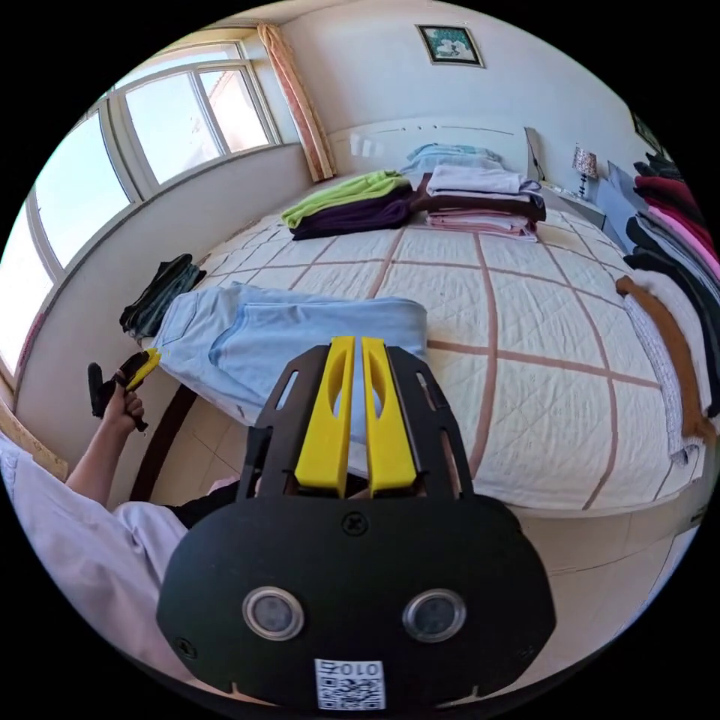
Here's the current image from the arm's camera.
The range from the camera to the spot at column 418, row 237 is 383 millimeters.
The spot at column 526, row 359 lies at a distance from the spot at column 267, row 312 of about 342 millimeters.
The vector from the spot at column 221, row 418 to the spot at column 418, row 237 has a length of 1117 millimeters.
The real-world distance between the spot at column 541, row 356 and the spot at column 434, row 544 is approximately 236 millimeters.
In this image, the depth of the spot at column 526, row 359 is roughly 185 millimeters.
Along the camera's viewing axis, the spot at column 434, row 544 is 40 millimeters out.
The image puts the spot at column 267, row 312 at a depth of 289 millimeters.
